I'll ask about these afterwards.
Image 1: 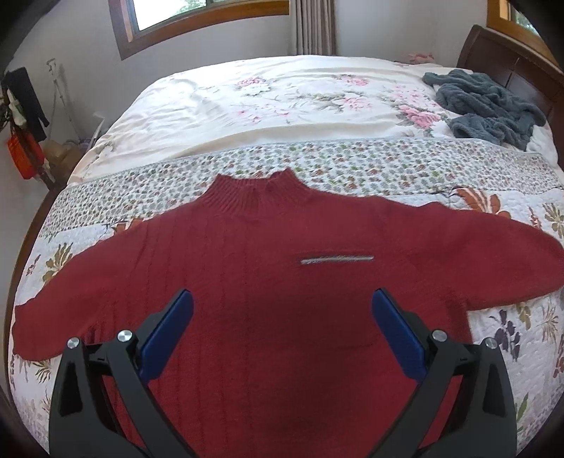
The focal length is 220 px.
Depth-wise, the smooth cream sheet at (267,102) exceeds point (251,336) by 35.3cm.
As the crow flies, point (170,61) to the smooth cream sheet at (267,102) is 142.5cm.
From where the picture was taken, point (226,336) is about 18.5cm away.
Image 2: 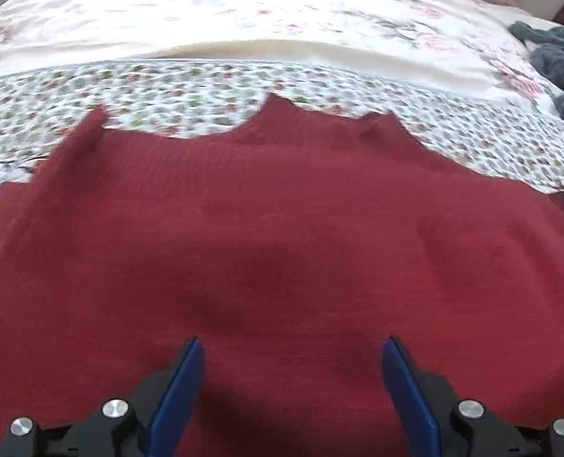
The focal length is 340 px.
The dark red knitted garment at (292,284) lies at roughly 17.1cm from the camera.
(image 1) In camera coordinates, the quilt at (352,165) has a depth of 35.2cm.
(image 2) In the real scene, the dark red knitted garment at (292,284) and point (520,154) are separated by 36.9cm, point to point.
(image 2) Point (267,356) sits 14.3cm from the camera.
